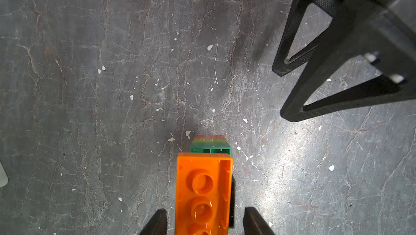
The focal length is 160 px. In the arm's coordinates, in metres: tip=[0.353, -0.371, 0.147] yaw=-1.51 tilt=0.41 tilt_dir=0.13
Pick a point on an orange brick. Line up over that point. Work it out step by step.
Orange brick: pixel (201, 210)
Where the gripper would land: (205, 220)
Gap right in the image ≈ -0.003 m
Gap up in the image ≈ 0.008 m
Image right, in the arm's axes = (cos(yaw), sin(yaw)) = (cos(-1.51), sin(-1.51)) = (0.061, -0.998)
Image up, in the arm's axes = (-sin(yaw), cos(yaw)) = (0.998, 0.061)
Move = gap right × image right + gap up × image up = -0.003 × (0.061, -0.998) + 0.008 × (0.998, 0.061) = (0.008, 0.003) m
New position = tip + move = (0.353, -0.371) + (0.008, 0.003) = (0.361, -0.368) m
Length of the move = √(0.008² + 0.003²) = 0.009 m
Lined up already (within 0.02 m)? 0.009 < 0.02, so yes
